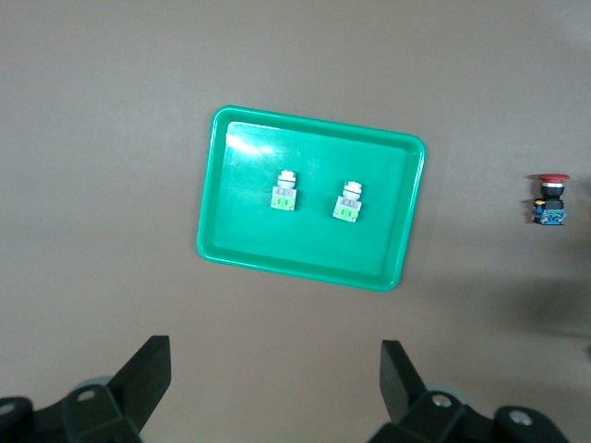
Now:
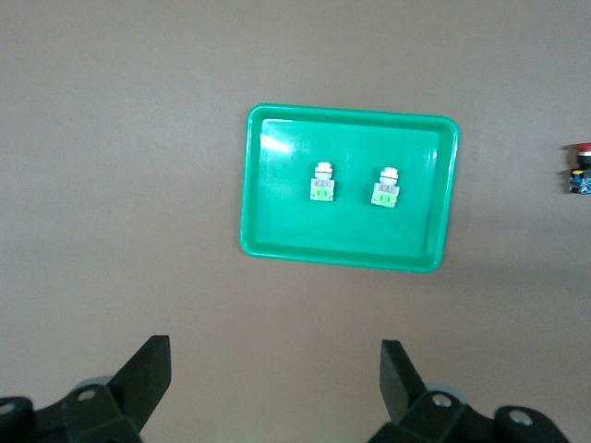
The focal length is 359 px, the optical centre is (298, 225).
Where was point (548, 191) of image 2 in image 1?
[510, 219]
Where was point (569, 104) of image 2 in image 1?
[536, 134]
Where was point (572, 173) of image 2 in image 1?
[535, 202]
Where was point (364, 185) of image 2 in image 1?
[327, 197]
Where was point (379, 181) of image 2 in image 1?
[342, 194]
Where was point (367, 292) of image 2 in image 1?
[323, 306]
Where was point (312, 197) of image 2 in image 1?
[273, 205]
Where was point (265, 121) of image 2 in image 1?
[232, 123]
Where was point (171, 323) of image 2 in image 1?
[122, 322]
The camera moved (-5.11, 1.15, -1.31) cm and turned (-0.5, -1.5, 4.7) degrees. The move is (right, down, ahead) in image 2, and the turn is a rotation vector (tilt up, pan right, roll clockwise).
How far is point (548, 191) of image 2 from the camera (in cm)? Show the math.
Same point in image 1: (510, 219)
Lens distortion: small
Without the rotation = (510, 219) rotated by (0.5, 1.5, -4.7) degrees = (522, 198)
Disparity in x = 522 − 548 = -26 px
Pixels from centre = 522 − 298 = 224 px
Depth = (focal length × move right − pixels from centre × move ahead) ÷ disparity = (359 × (-5.11) − 224 × (-1.31)) ÷ (-26) = (-1834.49 − (-293.44)) ÷ (-26) = -1541.05 ÷ (-26) = 59.3 cm
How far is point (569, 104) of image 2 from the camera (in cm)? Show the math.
Same point in image 1: (536, 134)
Lens distortion: small
Without the rotation = (536, 134) rotated by (0.5, 1.5, -4.7) degrees = (542, 109)
Disparity in x = 542 − 569 = -27 px
Pixels from centre = 542 − 298 = 244 px
Depth = (focal length × move right − pixels from centre × move ahead) ÷ disparity = (359 × (-5.11) − 244 × (-1.31)) ÷ (-27) = (-1834.49 − (-319.64)) ÷ (-27) = -1514.85 ÷ (-27) = 56.1 cm
